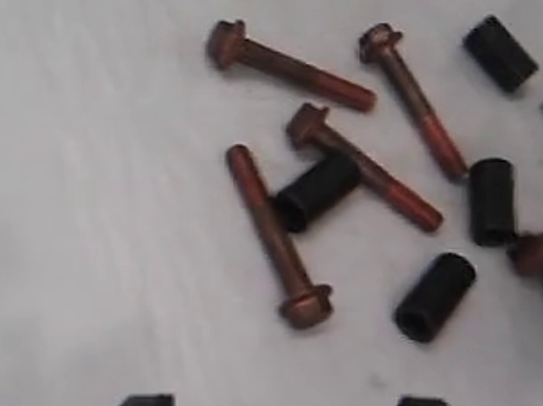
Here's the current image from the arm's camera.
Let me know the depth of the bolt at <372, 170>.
13.8 inches.
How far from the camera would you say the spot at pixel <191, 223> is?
12.8 inches.
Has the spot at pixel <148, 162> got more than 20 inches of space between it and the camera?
Nope.
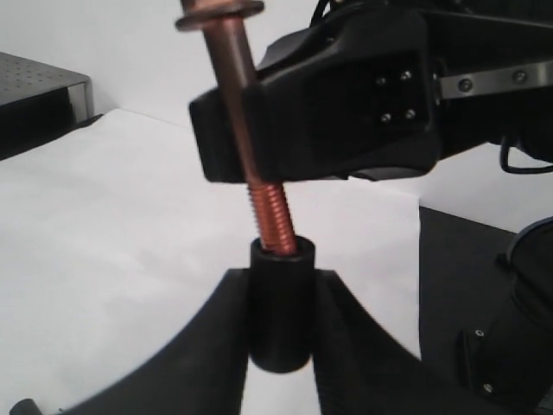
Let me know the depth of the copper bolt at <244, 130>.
3.8 inches.
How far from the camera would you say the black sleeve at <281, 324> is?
4.2 inches.
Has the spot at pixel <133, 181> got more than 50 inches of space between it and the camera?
Nope.
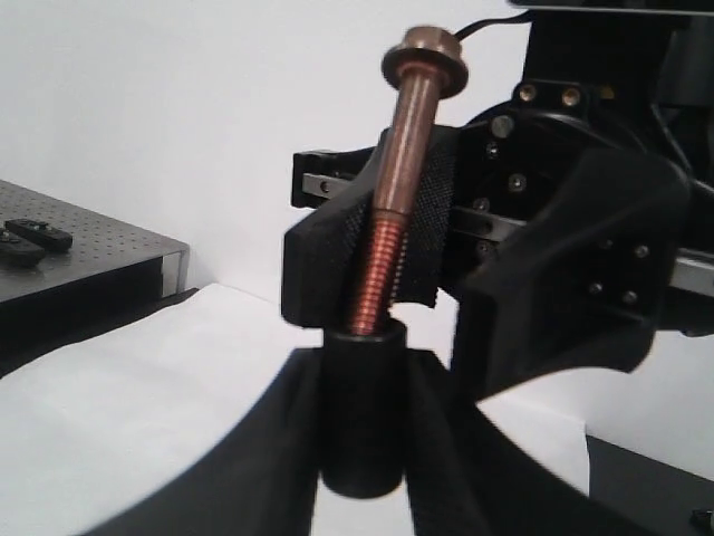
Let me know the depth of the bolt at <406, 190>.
4.3 inches.
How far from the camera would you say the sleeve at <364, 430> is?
4.1 inches.
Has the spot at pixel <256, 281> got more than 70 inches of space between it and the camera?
Nope.
